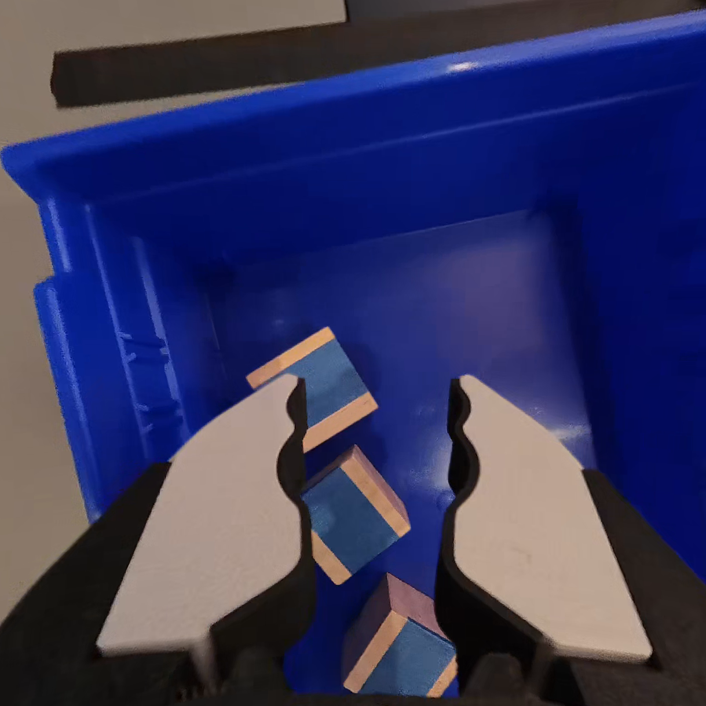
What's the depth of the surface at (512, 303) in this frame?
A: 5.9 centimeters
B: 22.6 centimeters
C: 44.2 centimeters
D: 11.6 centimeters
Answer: B
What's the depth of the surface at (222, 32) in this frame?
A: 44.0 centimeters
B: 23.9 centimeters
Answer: B
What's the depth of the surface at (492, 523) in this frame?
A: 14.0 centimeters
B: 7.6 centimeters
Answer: B
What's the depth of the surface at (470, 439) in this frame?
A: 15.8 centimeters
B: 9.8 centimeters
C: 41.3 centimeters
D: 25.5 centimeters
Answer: B
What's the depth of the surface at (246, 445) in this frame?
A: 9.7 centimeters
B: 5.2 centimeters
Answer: A
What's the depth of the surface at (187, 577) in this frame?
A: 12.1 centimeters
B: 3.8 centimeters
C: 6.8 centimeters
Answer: C
